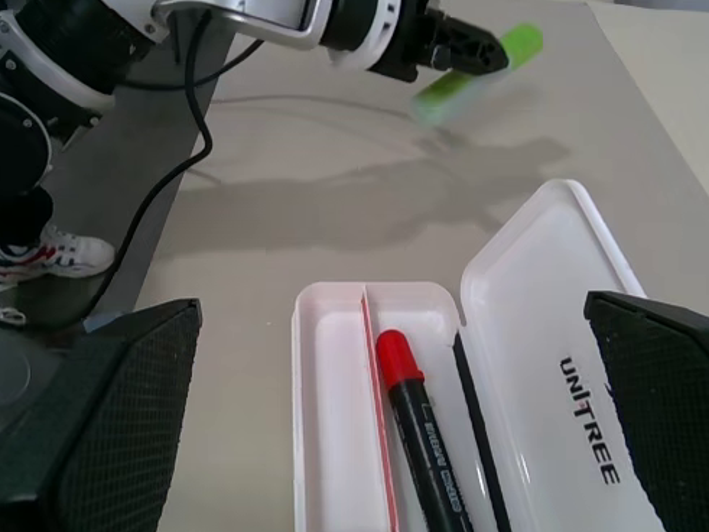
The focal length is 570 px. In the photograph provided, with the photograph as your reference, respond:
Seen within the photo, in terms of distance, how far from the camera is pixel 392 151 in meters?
0.418

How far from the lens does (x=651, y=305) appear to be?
0.296 ft

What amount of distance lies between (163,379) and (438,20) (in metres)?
0.284

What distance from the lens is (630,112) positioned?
1.587 ft

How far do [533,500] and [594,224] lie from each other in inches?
4.72

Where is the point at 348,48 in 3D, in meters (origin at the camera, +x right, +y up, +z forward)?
(-0.003, 0.119, 0.310)

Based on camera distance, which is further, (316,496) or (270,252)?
(270,252)

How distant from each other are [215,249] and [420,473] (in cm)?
18.0

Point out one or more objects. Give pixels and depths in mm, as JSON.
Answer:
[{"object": "green marker", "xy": [522, 44], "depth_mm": 346}, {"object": "red marker", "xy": [428, 454], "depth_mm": 247}]

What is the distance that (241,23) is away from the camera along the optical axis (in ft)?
0.907

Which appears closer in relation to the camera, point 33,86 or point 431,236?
point 33,86

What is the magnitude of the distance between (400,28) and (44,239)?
106.4cm

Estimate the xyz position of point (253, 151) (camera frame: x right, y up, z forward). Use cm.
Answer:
(-7.3, 8.3, 40.7)

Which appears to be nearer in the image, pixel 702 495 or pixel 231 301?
pixel 702 495

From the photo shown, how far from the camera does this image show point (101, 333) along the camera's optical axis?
7.7 cm

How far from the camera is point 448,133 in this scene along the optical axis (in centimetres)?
43.8

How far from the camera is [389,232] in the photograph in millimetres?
362

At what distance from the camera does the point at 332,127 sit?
1.412ft
